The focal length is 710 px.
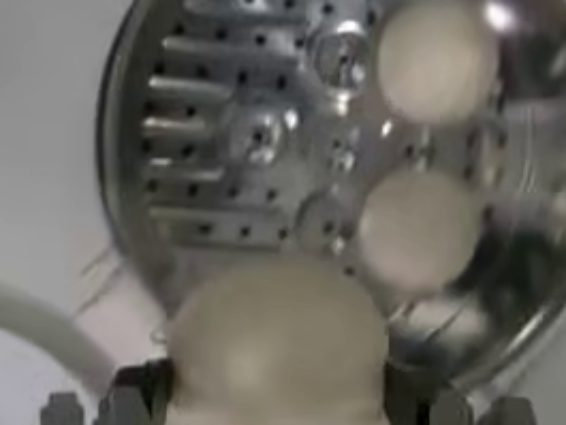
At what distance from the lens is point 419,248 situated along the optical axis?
16.74 inches

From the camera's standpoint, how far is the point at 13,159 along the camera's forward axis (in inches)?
20.19

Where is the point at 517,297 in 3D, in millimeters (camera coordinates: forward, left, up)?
(437, -141, -52)

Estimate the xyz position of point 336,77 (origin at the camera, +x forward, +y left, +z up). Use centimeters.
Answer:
(43.2, -3.1, 8.1)

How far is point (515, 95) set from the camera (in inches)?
18.48

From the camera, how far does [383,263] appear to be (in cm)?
43.1

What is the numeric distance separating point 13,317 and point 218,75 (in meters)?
0.26

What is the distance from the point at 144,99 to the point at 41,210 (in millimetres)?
177

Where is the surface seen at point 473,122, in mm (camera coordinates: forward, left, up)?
(465, -122, 58)

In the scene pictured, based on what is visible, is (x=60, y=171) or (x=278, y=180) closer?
(x=278, y=180)

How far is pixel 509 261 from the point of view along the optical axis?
45.9 cm

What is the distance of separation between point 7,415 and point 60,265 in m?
0.12

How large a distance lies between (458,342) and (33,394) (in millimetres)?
310

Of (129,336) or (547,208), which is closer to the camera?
(547,208)

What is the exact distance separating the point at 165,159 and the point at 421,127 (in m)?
0.17

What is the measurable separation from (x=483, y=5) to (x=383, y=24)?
66mm

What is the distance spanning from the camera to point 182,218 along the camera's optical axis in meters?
0.41

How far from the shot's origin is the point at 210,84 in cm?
40.6

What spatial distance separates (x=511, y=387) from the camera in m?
0.65

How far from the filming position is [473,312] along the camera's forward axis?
45.2 cm

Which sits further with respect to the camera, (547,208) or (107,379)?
(107,379)
